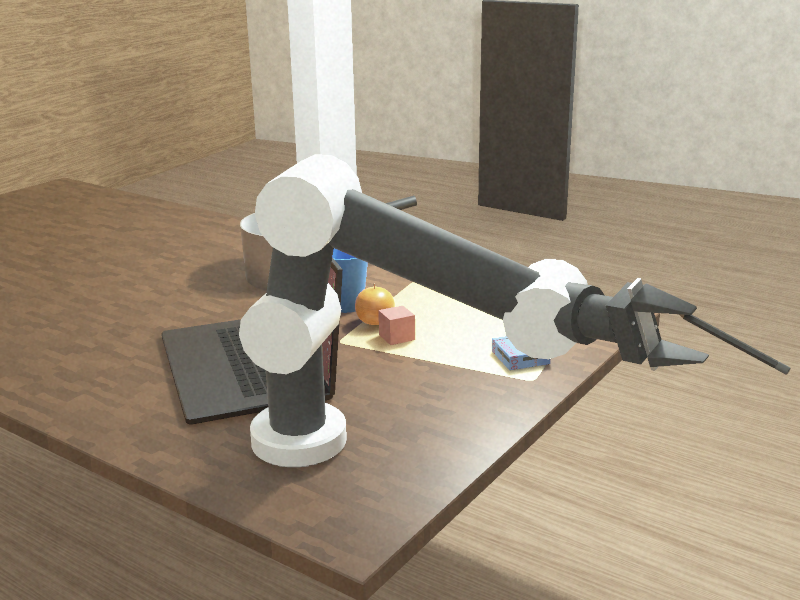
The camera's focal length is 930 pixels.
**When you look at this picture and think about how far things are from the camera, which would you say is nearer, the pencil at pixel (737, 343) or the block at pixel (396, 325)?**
the pencil

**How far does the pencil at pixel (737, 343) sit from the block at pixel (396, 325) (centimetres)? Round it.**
67 cm

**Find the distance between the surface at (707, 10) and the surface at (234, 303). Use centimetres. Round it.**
348 cm

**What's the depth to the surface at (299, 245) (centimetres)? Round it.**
114 cm

